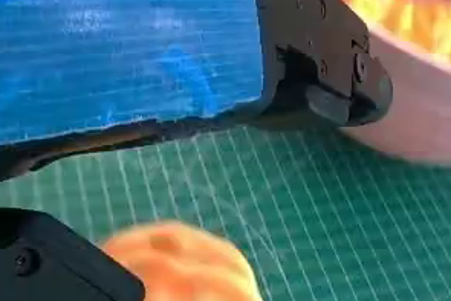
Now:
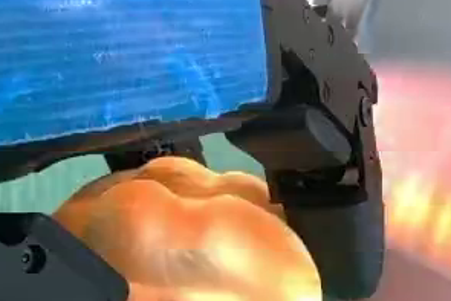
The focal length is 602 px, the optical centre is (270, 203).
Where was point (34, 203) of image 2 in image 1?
out of view
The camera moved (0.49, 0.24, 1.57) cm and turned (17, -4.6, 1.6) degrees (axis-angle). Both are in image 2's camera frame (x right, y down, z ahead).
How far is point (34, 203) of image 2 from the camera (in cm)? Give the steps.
In image 1: out of view, so can't triangulate
Estimated depth ≈ 33.0 cm
